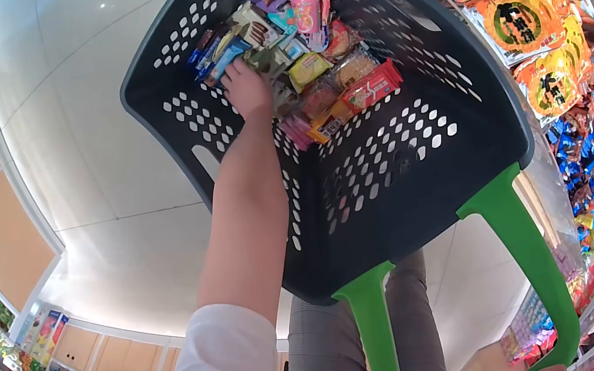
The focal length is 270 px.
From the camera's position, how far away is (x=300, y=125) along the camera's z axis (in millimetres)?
627

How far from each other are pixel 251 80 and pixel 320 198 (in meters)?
0.267

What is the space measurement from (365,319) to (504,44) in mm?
412

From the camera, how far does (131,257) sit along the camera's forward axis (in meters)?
1.277

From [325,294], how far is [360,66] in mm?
477

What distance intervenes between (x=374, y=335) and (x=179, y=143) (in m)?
0.374

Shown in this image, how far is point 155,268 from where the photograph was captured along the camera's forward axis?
51.70 inches

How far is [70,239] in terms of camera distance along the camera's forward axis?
1286mm

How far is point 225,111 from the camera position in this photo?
532 millimetres

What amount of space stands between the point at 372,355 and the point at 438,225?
0.579 feet

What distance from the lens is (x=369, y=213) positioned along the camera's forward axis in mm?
391

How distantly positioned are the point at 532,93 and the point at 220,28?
55.3 cm

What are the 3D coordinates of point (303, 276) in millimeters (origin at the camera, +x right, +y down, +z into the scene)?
(9, 140, 395)

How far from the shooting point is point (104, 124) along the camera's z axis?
85.6 centimetres

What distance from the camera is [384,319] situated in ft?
0.931

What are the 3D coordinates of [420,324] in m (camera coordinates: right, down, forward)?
(0.306, 0.342, 0.543)

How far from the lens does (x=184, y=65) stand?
1.488 feet

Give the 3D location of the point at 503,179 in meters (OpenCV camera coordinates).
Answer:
(0.236, -0.011, 0.239)
